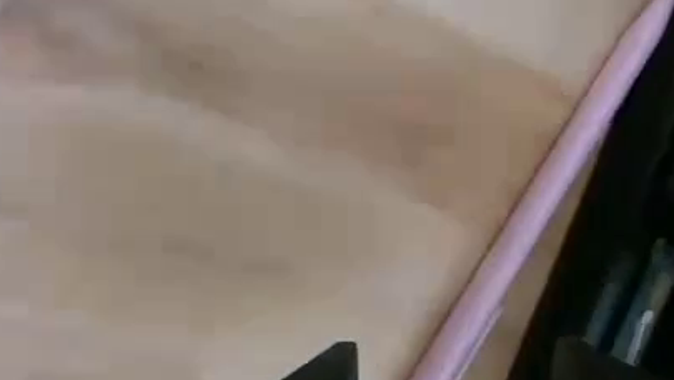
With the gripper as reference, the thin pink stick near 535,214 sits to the right.
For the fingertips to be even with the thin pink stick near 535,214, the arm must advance 43 millimeters.
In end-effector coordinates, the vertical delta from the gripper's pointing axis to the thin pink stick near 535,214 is 19 millimeters up.
